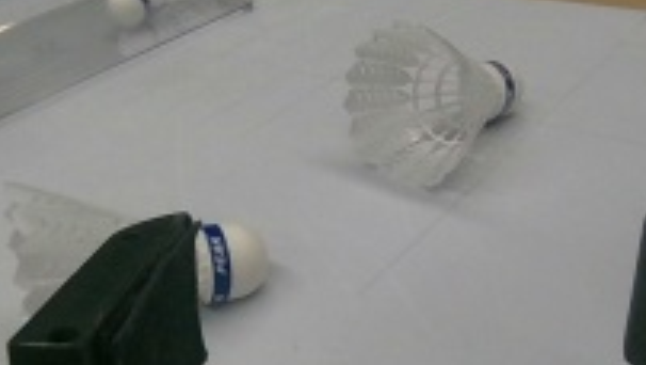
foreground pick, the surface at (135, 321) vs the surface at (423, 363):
The surface at (135, 321)
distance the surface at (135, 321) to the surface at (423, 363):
5.4 in
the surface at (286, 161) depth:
12.2 in
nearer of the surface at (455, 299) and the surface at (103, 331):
The surface at (103, 331)
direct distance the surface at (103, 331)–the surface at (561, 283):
7.0 in
